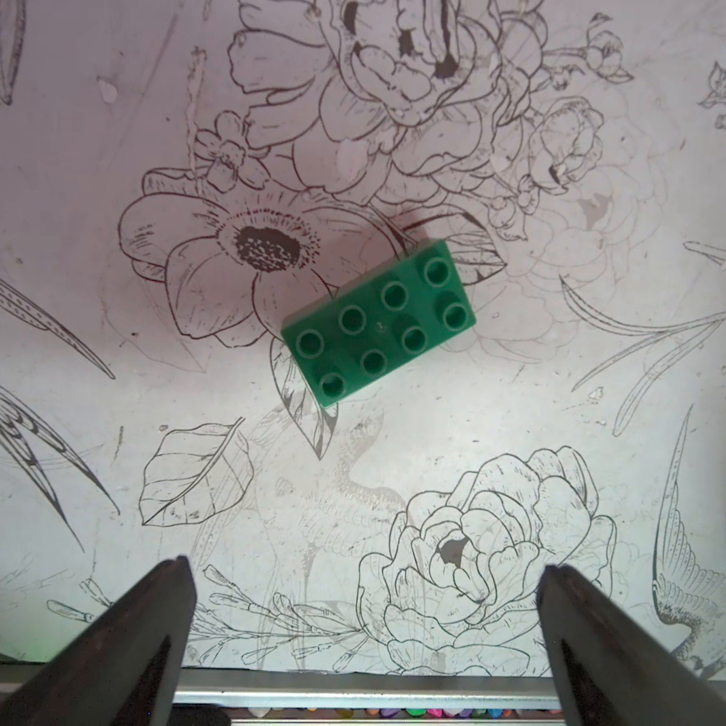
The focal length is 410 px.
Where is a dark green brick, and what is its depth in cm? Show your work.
Location: (377, 320)
Endpoints: (298, 368), (460, 280)
Size in pixels = √((460 − 298)² + (368 − 280)²) = 184 px
Actual size ≈ 6.3 cm
Distance from the camera = focal length × actual size ÷ size in pixels = 410 × 6.3 ÷ 184 = 14.0 cm
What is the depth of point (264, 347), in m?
0.157
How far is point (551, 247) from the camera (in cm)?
16.3
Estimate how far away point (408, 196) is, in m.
0.150
